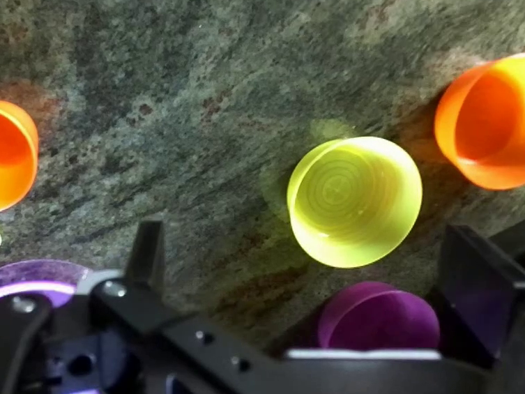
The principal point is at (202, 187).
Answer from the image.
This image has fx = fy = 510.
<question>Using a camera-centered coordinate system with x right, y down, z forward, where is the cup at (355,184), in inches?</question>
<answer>[5.7, -0.1, 19.1]</answer>
